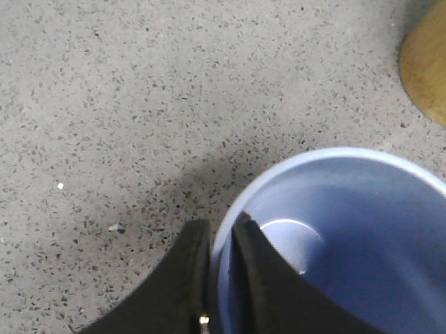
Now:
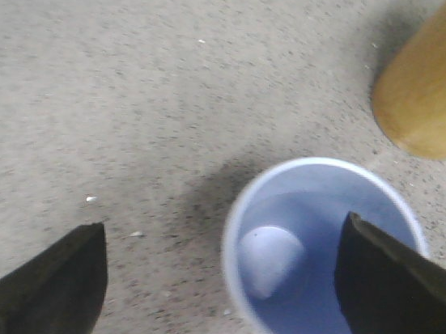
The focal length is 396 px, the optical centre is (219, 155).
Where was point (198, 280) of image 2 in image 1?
hidden
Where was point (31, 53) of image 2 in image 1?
out of view
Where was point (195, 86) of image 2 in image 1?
[186, 50]
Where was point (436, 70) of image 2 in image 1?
out of view
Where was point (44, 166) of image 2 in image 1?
[3, 145]
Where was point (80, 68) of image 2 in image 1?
[47, 28]
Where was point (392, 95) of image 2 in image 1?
[429, 54]
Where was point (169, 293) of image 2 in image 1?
hidden
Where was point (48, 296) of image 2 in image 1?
on the gripper
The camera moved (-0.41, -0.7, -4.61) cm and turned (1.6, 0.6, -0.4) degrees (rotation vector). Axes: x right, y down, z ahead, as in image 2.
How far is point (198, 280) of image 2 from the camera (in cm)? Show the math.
In image 1: hidden, so can't triangulate
Depth ~ 24.2 cm
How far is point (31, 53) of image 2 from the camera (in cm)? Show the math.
In image 1: out of view, so can't triangulate
Depth ~ 27.8 cm
